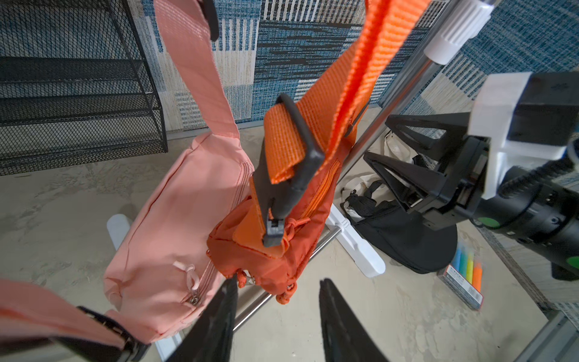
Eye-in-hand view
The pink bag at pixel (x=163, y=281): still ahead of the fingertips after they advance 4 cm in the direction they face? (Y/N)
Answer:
Y
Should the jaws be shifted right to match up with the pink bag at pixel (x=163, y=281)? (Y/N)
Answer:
N
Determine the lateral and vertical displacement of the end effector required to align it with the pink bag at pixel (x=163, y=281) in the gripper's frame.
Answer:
left 13.8 cm; down 12.5 cm
